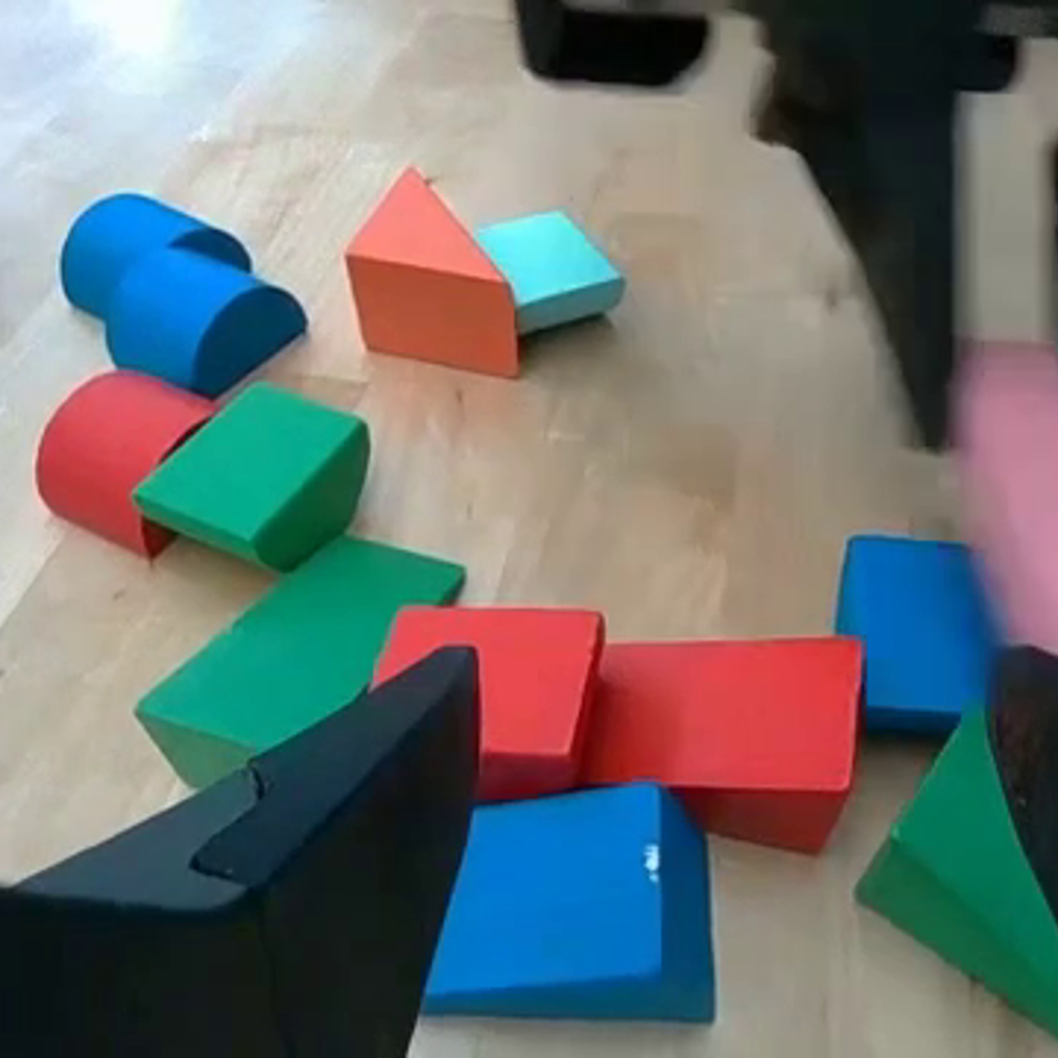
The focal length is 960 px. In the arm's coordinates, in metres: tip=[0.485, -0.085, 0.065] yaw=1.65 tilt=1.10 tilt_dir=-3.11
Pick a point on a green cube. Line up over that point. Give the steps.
Green cube: at (257, 489)
Spot straight below the gripper: (683, 869)
Offset right in the picture ≈ -0.082 m
Offset up in the picture ≈ 0.073 m
Picture right, in the arm's axes = (cos(yaw), sin(yaw)) = (cos(1.65), sin(1.65)) = (-0.079, 0.997)
Picture up, in the arm's axes = (-sin(yaw), cos(yaw)) = (-0.997, -0.079)
Move = offset right × picture right + offset up × picture up = -0.082 × (-0.079, 0.997) + 0.073 × (-0.997, -0.079) = (-0.066, -0.088) m
Goal = tip + move = (0.485, -0.085) + (-0.066, -0.088) = (0.419, -0.173) m
Distance to move = √((-0.066)² + (-0.088)²) = 0.110 m
Already lined up (within 0.02 m)? 0.110 ≥ 0.02, so no
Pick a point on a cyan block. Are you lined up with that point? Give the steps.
Cyan block: at (556, 268)
Spot straight below the gripper: (683, 869)
Offset right in the picture ≈ -0.028 m
Offset up in the picture ≈ 0.154 m
Picture right, in the arm's axes = (cos(yaw), sin(yaw)) = (cos(1.65), sin(1.65)) = (-0.079, 0.997)
Picture up, in the arm's axes = (-sin(yaw), cos(yaw)) = (-0.997, -0.079)
Move = offset right × picture right + offset up × picture up = -0.028 × (-0.079, 0.997) + 0.154 × (-0.997, -0.079) = (-0.151, -0.040) m
Goal = tip + move = (0.485, -0.085) + (-0.151, -0.040) = (0.334, -0.125) m
Distance to move = √((-0.151)² + (-0.040)²) = 0.156 m
Lined up (within 0.02 m)? 0.156 ≥ 0.02, so no
